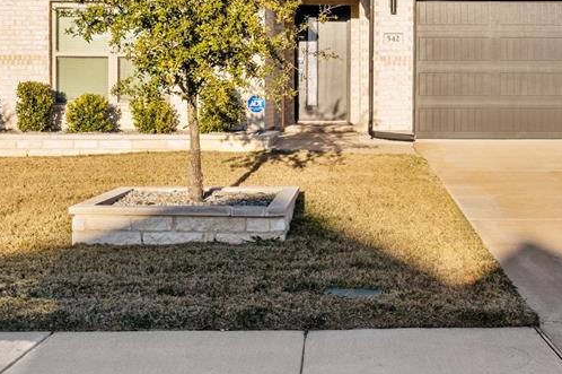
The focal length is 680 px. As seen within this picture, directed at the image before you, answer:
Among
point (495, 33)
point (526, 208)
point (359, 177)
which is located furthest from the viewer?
point (495, 33)

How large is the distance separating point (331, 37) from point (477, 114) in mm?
4446

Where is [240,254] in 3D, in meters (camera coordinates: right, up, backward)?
(-0.35, -0.60, -6.33)

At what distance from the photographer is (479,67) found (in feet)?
43.3

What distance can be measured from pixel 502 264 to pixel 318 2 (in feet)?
37.0

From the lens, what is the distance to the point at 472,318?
4.71 meters

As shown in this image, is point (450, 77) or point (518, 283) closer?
point (518, 283)

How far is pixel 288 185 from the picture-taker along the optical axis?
30.6 ft

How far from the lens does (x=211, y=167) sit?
11.0 meters

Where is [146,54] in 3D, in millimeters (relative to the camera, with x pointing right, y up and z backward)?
(-1311, 1305, -6729)

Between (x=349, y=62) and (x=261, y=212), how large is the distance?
10.1m

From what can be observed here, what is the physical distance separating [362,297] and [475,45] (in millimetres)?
9400

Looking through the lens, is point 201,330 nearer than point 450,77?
Yes

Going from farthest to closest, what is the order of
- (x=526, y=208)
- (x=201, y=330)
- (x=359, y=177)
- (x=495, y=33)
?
(x=495, y=33), (x=359, y=177), (x=526, y=208), (x=201, y=330)

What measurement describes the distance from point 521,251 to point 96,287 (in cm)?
381

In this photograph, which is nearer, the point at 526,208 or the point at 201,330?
the point at 201,330

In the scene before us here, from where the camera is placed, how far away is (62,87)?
1457 centimetres

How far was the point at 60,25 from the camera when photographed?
14.4m

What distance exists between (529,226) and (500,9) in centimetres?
724

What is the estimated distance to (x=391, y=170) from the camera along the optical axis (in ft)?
33.8

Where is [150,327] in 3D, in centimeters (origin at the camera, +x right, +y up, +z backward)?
(-86, -92, -478)

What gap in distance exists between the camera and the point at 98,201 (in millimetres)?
7284

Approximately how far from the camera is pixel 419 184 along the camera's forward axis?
930 centimetres
